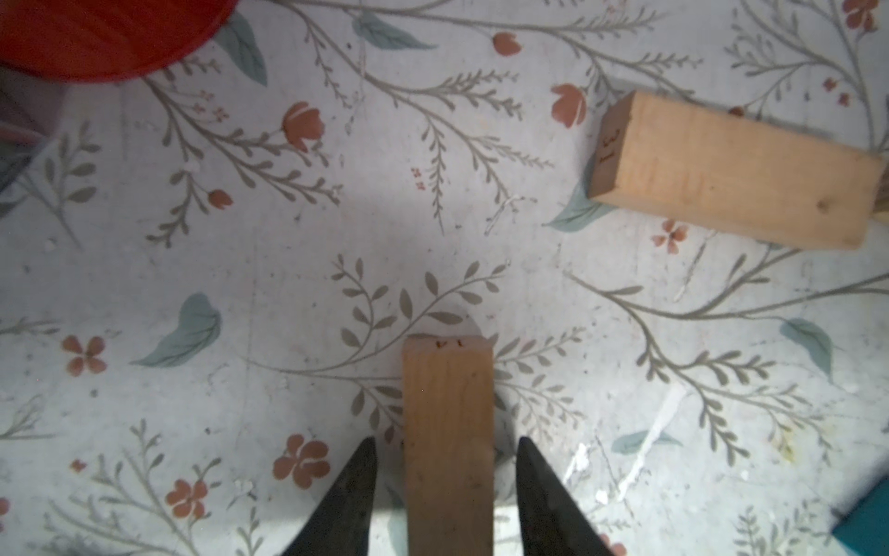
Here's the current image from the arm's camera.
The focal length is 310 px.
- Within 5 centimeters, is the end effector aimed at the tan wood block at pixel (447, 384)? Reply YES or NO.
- YES
